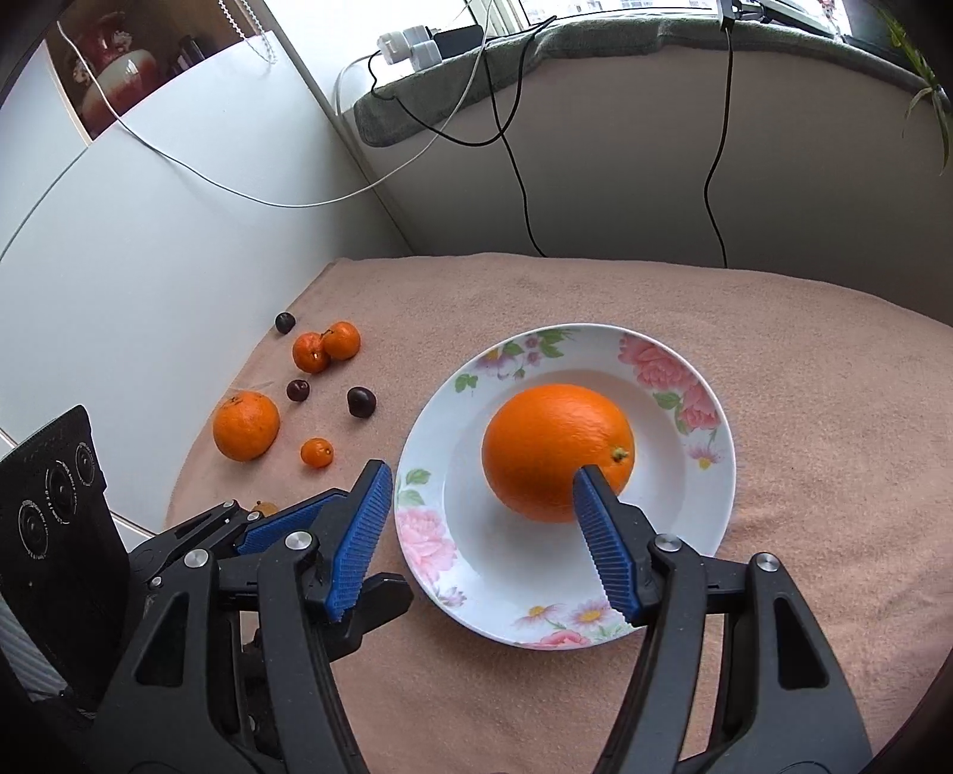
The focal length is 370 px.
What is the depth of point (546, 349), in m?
0.223
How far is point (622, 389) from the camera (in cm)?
19.7
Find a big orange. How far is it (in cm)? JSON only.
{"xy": [556, 453], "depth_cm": 13.6}
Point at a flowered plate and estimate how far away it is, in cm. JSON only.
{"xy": [702, 495], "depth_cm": 13.9}
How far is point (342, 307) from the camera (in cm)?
41.0
